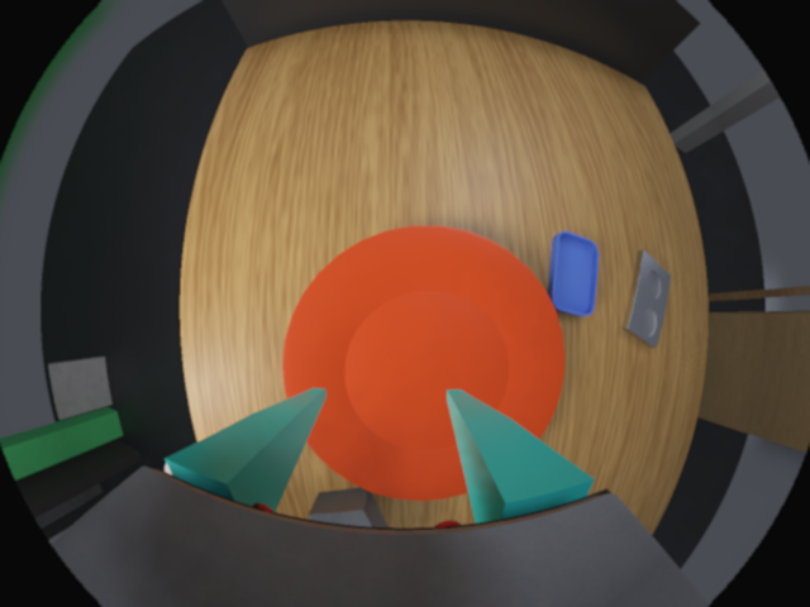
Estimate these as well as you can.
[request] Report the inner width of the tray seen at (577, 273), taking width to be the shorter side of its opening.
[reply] 0.05 m
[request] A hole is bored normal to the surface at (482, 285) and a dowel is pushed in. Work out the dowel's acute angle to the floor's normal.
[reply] 16 degrees
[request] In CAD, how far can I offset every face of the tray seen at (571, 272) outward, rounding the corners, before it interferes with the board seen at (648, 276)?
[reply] 0.06 m
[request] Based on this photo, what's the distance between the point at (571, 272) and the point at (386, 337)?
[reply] 0.19 m
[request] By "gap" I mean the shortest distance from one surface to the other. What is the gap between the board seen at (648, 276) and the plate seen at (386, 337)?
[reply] 0.10 m
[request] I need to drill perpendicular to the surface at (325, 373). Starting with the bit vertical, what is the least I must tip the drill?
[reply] 17 degrees
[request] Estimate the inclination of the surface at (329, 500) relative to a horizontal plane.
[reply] 90 degrees
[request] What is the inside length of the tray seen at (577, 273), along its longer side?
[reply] 0.07 m
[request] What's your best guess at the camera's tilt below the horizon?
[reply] 88 degrees
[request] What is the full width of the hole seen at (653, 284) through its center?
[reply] 0.03 m
